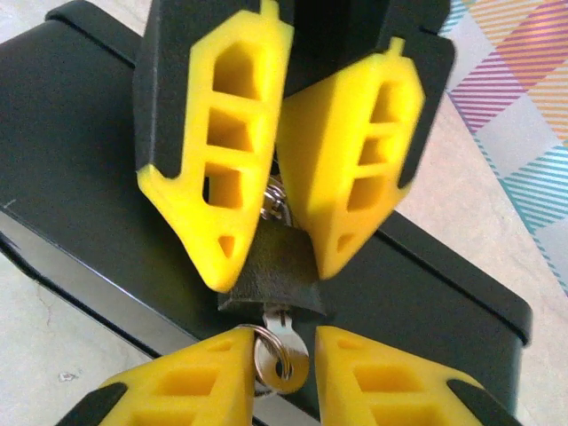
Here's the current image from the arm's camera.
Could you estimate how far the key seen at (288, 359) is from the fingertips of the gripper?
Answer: around 5 mm
